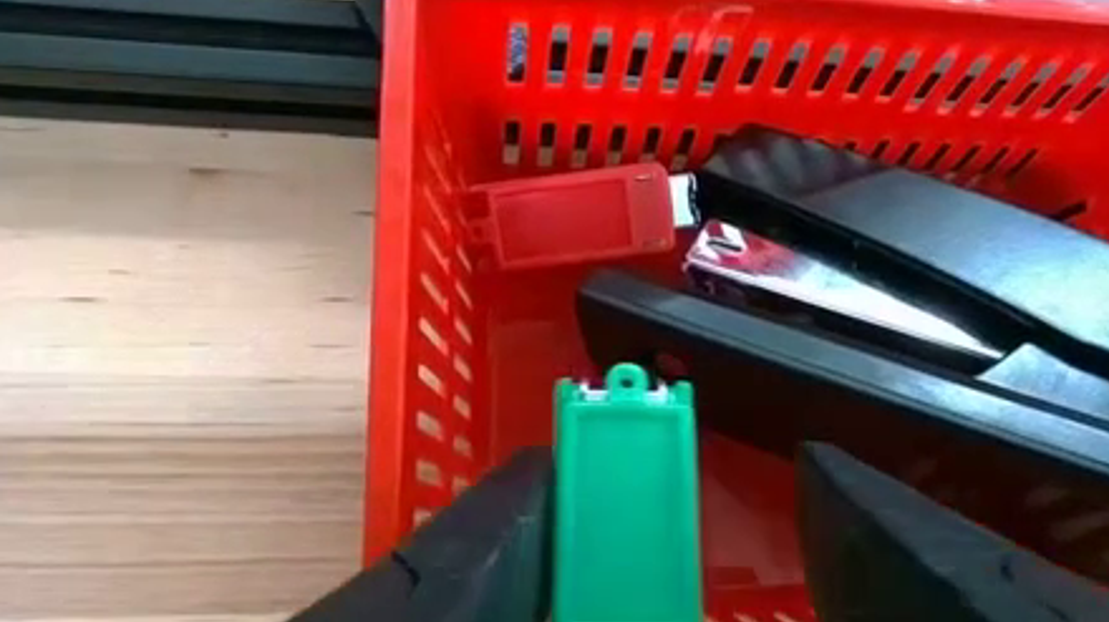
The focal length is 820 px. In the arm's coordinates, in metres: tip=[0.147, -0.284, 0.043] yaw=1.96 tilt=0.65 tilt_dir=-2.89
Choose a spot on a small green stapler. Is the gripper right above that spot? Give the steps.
Small green stapler: at (626, 530)
Spot straight below the gripper: (689, 480)
Error right in the image ≈ -0.010 m
Error up in the image ≈ -0.008 m
Image right, in the arm's axes = (cos(yaw), sin(yaw)) = (cos(1.96), sin(1.96)) = (-0.379, 0.925)
Image up, in the arm's axes = (-sin(yaw), cos(yaw)) = (-0.925, -0.379)
Move = error right × image right + error up × image up = -0.010 × (-0.379, 0.925) + (-0.008) × (-0.925, -0.379) = (0.011, -0.006) m
Goal = tip + move = (0.147, -0.284) + (0.011, -0.006) = (0.158, -0.290) m
Distance to move = √(0.011² + (-0.006)²) = 0.013 m
Lined up (within 0.02 m)? 0.013 < 0.02, so yes
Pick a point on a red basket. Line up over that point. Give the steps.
Red basket: at (447, 260)
Spot straight below the gripper: (689, 480)
Error right in the image ≈ -0.036 m
Error up in the image ≈ 0.036 m
Image right, in the arm's axes = (cos(yaw), sin(yaw)) = (cos(1.96), sin(1.96)) = (-0.379, 0.925)
Image up, in the arm's axes = (-sin(yaw), cos(yaw)) = (-0.925, -0.379)
Move = error right × image right + error up × image up = -0.036 × (-0.379, 0.925) + 0.036 × (-0.925, -0.379) = (-0.020, -0.047) m
Goal = tip + move = (0.147, -0.284) + (-0.020, -0.047) = (0.127, -0.331) m
Distance to move = √((-0.020)² + (-0.047)²) = 0.051 m
Already lined up (within 0.02 m)? 0.051 ≥ 0.02, so no
